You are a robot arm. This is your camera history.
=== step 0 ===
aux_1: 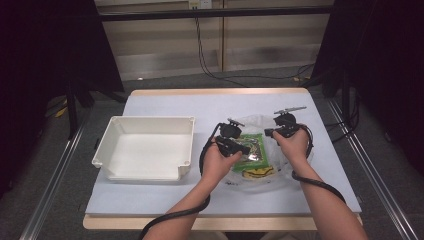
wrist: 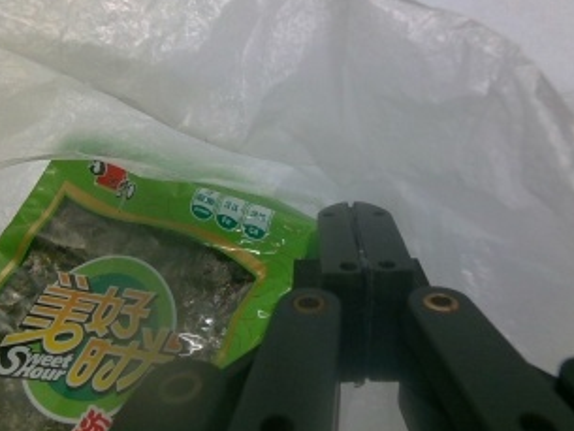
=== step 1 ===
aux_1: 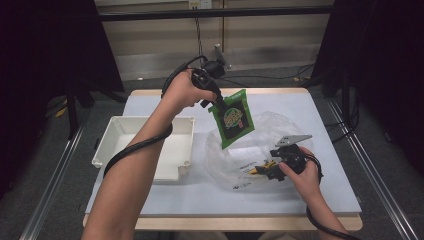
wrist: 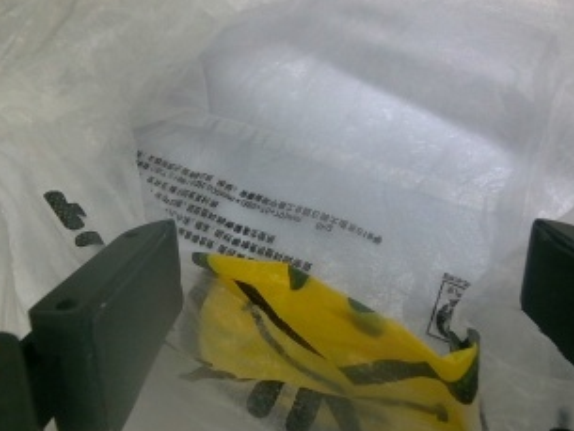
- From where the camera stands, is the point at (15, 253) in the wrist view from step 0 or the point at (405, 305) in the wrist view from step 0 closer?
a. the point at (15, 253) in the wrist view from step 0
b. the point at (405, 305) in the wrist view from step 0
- b
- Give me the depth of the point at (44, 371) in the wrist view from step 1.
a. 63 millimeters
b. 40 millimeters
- a
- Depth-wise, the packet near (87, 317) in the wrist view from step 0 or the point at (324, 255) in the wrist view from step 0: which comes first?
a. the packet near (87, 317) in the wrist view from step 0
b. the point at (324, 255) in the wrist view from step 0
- b
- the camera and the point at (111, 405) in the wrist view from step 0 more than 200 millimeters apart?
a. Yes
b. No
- b
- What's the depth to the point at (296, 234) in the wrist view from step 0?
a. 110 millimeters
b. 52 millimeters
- a
